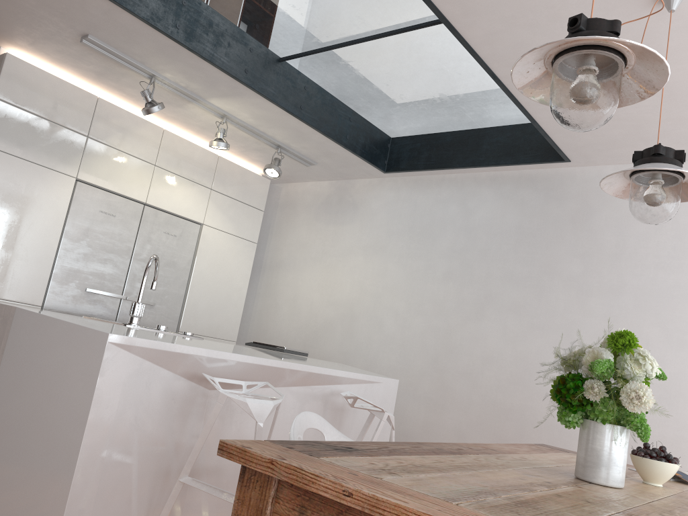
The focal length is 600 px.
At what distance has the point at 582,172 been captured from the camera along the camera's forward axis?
405 centimetres

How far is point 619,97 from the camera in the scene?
1.45 metres

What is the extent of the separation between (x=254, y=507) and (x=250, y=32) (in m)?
3.18

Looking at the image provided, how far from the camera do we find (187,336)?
10.6 feet

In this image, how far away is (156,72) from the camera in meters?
3.82

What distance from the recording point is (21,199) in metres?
3.89

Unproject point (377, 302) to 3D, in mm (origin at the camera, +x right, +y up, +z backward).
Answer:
(270, -357, -4831)

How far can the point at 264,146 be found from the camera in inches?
192

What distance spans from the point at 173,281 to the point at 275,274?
1.08m

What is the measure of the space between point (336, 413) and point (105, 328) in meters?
1.52

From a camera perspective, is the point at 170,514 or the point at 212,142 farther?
the point at 212,142

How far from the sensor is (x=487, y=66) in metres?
3.00

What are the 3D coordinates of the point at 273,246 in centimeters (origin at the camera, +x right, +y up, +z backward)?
(-68, 11, -574)

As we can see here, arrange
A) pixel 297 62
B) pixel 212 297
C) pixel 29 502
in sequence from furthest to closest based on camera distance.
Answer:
pixel 212 297
pixel 297 62
pixel 29 502

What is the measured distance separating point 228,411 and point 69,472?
0.84m

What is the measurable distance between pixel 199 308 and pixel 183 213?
2.65ft

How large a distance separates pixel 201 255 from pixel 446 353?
2185mm

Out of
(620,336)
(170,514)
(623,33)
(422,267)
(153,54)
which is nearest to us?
(620,336)

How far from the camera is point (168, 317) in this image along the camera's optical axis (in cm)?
481

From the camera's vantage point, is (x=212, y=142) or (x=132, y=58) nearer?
(x=132, y=58)

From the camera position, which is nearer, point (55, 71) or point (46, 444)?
point (46, 444)

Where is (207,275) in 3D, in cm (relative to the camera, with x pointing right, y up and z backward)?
(-117, -15, -508)

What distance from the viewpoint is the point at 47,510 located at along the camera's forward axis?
7.42 feet
